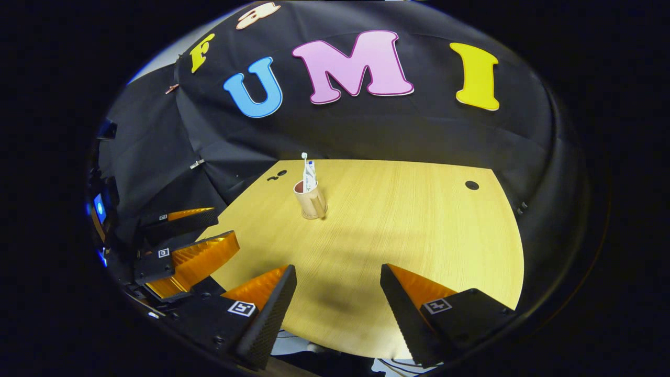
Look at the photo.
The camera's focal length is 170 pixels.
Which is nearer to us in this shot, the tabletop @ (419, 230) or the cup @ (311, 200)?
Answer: The tabletop.
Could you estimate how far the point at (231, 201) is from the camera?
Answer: About 106 cm.
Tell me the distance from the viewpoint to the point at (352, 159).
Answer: About 76 cm.
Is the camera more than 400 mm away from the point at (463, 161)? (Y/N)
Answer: Y.
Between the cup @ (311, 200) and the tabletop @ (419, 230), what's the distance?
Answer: About 30 cm.
